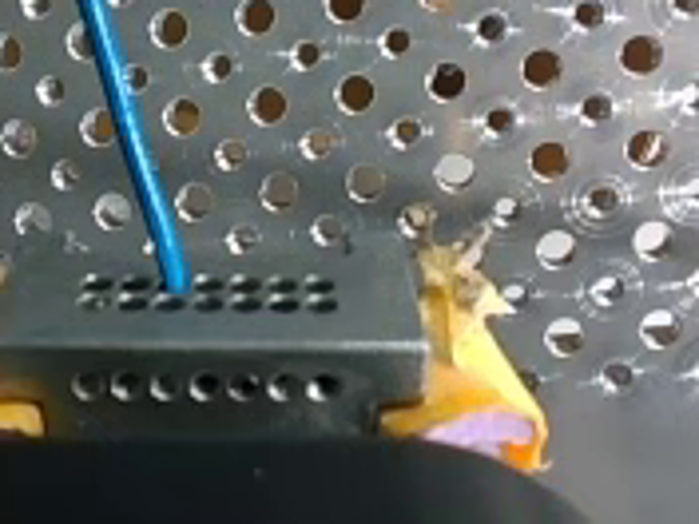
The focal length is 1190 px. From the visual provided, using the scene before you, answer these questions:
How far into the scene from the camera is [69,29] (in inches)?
10.51

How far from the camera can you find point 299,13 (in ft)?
0.864

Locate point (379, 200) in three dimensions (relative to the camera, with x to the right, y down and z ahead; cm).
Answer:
(0.7, -1.4, 27.3)

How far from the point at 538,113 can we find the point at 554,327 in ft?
0.160

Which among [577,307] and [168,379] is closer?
[168,379]

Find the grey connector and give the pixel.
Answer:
(200, 323)

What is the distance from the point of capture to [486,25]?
0.869 ft

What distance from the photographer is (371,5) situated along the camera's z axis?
0.262 m

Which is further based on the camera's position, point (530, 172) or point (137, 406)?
point (530, 172)

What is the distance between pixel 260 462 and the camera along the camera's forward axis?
84 millimetres

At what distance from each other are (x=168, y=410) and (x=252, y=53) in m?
0.157

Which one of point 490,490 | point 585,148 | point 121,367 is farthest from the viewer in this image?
point 585,148

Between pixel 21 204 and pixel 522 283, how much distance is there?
4.64 inches

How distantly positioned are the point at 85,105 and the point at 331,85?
0.057 metres

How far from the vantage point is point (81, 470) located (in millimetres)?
82

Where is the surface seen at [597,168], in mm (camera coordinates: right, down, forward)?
(53, -20, 268)

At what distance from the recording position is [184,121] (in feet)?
0.899

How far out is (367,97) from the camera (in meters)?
0.270
